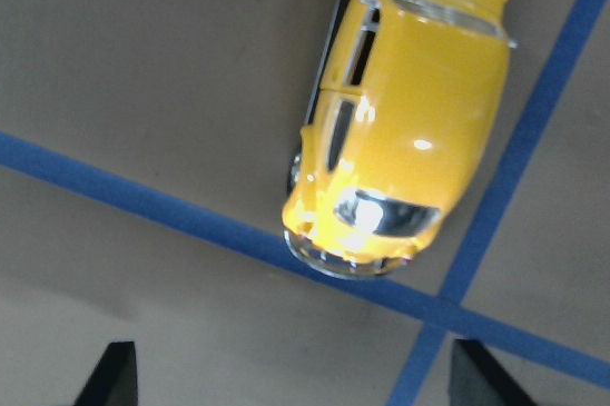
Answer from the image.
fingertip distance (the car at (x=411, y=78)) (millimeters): 90
